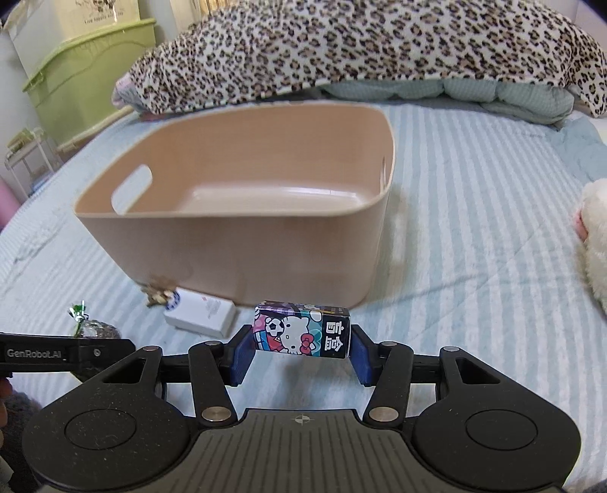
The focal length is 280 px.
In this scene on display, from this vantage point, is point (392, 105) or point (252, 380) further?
point (392, 105)

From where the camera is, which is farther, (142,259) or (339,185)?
(339,185)

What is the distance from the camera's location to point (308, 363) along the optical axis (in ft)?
0.656

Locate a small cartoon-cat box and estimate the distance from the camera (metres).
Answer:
[301, 333], 0.123 metres

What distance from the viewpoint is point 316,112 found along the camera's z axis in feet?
0.911

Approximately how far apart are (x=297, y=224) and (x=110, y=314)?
24.6cm

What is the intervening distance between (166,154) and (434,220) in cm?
34.3

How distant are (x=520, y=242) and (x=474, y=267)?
0.077m

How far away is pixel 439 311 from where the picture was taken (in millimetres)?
209

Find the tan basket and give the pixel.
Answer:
(242, 242)

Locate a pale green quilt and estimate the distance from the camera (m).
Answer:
(493, 94), 0.473 m

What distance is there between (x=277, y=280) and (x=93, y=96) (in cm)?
125.6

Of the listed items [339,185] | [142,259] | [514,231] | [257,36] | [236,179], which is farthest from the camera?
[257,36]

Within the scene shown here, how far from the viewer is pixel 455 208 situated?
28.8cm

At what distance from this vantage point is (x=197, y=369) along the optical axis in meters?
0.077

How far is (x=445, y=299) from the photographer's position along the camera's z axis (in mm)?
215

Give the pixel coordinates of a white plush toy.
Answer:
(592, 242)

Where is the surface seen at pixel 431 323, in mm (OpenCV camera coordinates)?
(101, 45, 203)

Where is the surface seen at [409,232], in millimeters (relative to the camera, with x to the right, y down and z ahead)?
(110, -34, 274)

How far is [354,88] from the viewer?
0.564m

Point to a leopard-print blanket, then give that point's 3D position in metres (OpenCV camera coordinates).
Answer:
(360, 45), at (0.126, -0.474, 0.464)

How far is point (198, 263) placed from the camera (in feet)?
0.659

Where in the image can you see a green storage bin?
(87,72)
